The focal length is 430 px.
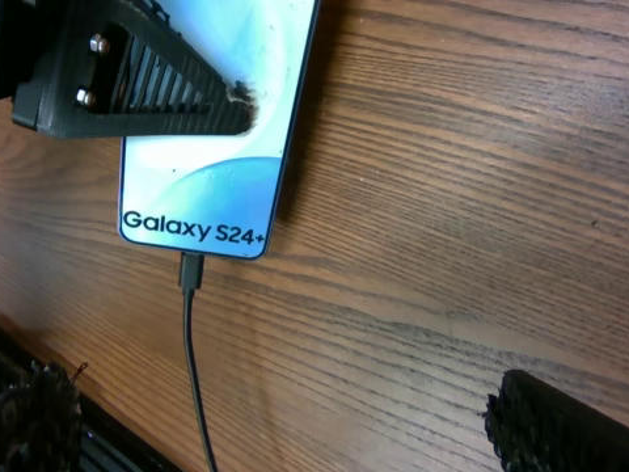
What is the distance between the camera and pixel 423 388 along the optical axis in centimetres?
22.1

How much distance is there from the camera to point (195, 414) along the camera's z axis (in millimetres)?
298

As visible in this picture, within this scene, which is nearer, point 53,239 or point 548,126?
point 548,126

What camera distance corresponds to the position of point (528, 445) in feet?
0.28

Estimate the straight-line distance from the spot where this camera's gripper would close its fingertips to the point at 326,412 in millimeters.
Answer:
168

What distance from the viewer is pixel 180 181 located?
0.19 m

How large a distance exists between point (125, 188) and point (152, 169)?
16 mm

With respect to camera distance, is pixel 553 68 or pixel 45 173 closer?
pixel 553 68

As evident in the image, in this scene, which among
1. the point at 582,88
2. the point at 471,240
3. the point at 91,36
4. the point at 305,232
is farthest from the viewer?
the point at 305,232

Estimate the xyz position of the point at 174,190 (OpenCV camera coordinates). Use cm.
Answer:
(-6.5, -2.1, 19.6)

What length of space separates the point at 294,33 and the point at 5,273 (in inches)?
14.95

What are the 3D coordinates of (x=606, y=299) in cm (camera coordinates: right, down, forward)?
(12.1, 2.6, 18.2)

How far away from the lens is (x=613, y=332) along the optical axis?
18.2 centimetres

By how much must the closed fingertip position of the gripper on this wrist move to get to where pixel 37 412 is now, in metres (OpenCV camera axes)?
(-0.046, -0.002, -0.020)

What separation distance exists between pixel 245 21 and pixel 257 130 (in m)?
0.04

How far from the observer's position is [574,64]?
175 mm

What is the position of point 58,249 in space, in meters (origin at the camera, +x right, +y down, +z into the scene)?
(-0.217, 0.012, 0.348)

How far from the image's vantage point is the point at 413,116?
0.673ft

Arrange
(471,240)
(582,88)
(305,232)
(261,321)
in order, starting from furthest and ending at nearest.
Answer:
1. (261,321)
2. (305,232)
3. (471,240)
4. (582,88)

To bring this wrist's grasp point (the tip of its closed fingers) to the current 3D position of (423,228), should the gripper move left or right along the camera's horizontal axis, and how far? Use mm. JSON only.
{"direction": "right", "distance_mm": 58}

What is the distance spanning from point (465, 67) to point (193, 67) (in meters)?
0.12

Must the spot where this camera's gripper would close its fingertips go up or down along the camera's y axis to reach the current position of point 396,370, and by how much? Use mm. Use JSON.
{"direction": "down", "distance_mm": 36}

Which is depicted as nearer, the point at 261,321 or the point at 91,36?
the point at 91,36

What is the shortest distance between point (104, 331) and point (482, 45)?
325 mm

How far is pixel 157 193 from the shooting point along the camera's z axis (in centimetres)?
19.6

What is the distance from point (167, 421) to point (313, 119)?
24.5 centimetres

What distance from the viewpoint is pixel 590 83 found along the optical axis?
173 millimetres
